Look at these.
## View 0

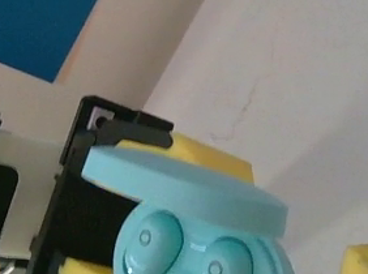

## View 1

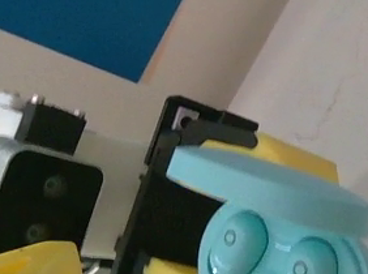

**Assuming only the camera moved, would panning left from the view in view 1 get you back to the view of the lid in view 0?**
No

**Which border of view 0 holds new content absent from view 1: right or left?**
Right

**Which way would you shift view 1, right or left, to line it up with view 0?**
Left

